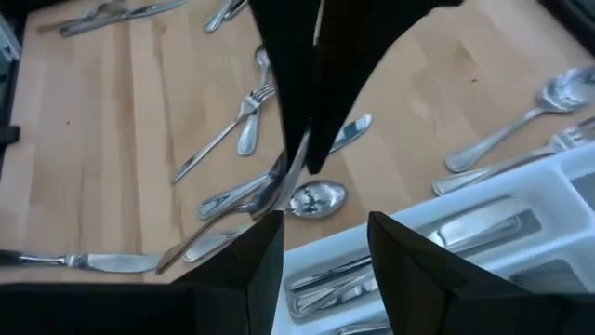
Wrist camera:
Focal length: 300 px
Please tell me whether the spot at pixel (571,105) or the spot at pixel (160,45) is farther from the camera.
The spot at pixel (160,45).
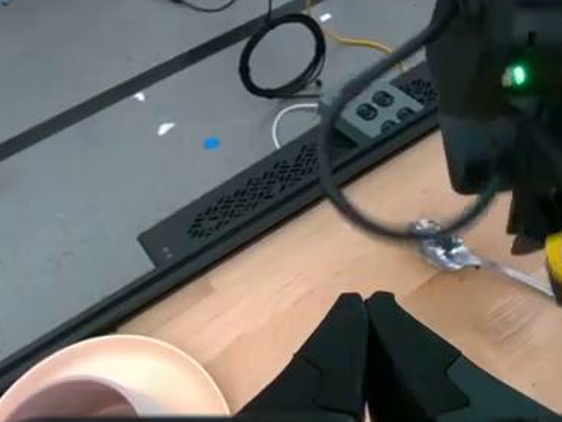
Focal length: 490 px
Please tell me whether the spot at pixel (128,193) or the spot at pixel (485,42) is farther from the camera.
The spot at pixel (128,193).
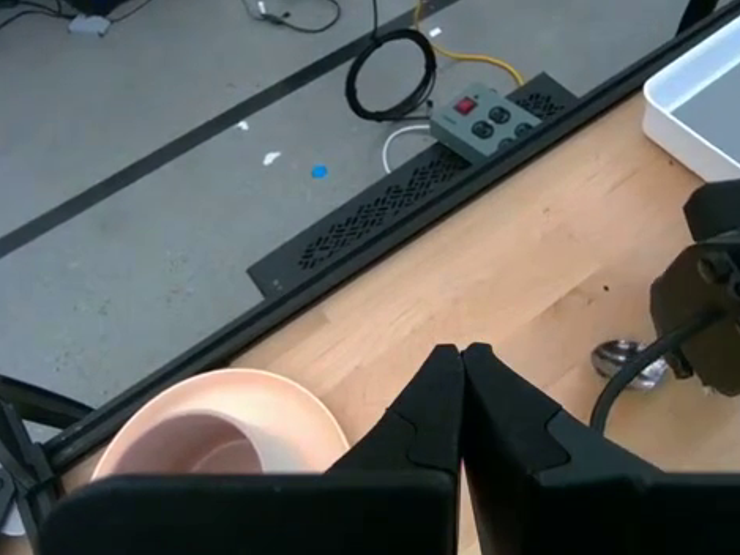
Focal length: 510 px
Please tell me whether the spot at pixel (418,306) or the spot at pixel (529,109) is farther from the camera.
The spot at pixel (529,109).
